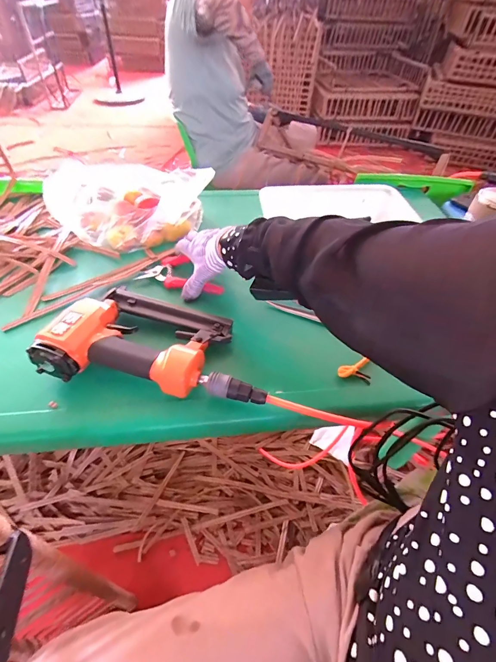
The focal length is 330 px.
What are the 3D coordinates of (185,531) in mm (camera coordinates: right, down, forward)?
(-138, 440, 722)

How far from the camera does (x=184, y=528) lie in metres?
0.727

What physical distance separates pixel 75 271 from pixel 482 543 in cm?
61.7

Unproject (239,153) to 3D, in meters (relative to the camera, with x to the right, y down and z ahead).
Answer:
(-0.031, -0.655, 1.216)

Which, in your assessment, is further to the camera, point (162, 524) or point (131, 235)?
point (162, 524)

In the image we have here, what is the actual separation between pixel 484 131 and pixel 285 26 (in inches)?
52.79

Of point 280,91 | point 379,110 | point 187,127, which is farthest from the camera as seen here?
point 280,91

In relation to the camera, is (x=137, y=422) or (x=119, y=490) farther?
(x=119, y=490)

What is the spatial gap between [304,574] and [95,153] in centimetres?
254.0

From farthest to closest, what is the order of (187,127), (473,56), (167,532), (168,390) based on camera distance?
(473,56) > (187,127) > (167,532) > (168,390)

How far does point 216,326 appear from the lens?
0.469m

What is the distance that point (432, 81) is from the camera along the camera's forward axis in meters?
1.742

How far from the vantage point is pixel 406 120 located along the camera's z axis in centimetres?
201.2

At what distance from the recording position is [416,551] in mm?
209

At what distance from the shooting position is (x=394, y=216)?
2.109 ft

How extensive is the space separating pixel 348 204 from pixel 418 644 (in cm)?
64.9

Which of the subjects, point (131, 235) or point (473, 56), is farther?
point (473, 56)

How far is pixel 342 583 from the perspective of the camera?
0.334 metres

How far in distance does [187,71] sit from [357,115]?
152.5cm

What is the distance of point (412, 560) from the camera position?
0.207 meters

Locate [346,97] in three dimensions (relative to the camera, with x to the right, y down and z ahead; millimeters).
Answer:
(602, -1424, 2004)

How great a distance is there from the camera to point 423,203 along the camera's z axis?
0.778m

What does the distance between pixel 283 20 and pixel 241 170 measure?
156.0 cm
